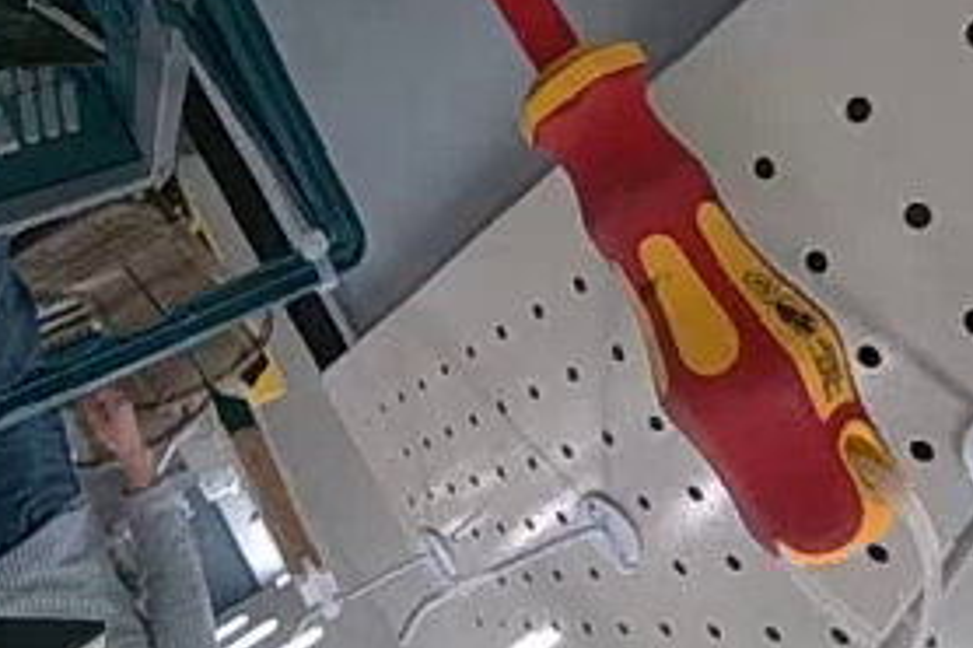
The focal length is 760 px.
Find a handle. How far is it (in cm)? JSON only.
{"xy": [761, 397], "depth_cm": 12.4}
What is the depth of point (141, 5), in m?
0.27
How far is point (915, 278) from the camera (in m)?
0.19
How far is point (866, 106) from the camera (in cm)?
18.1
